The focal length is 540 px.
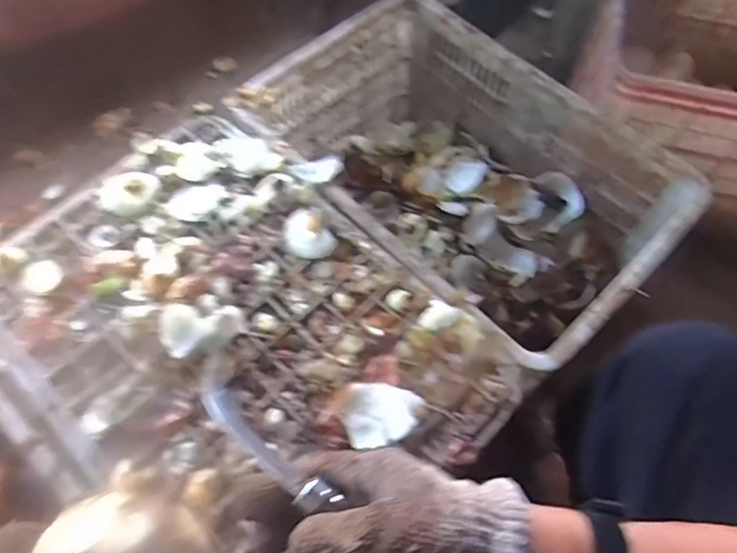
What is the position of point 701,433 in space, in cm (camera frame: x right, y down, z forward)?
(26.8, 12.6, 42.2)

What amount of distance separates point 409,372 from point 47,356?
34.5 centimetres

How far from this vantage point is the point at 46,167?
1.030 metres

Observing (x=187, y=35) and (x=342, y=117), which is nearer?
(x=342, y=117)

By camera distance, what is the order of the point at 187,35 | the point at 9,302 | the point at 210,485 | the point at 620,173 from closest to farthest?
the point at 210,485
the point at 9,302
the point at 620,173
the point at 187,35

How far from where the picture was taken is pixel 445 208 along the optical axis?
0.781 meters

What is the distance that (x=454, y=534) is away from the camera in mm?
259

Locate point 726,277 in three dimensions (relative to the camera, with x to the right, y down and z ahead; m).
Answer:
(0.562, 0.002, 0.821)

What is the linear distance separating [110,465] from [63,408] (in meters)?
0.075

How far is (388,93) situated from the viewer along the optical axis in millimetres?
1010

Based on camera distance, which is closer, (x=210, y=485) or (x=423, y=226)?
(x=210, y=485)

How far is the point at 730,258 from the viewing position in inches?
32.54

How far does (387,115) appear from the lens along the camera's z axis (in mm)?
1036

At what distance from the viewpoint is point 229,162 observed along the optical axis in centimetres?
64.7

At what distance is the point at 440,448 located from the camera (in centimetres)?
47.3

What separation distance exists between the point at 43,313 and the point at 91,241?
3.56 inches

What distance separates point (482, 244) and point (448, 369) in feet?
1.077

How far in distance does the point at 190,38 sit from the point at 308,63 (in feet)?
2.463

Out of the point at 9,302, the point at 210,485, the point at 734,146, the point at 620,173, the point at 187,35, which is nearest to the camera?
the point at 210,485

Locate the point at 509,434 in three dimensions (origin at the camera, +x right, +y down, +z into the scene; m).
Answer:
(0.195, 0.217, 0.730)

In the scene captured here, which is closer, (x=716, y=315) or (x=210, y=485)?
(x=210, y=485)

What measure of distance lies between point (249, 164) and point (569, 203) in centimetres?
47.5

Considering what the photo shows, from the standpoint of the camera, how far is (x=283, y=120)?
80.0 centimetres
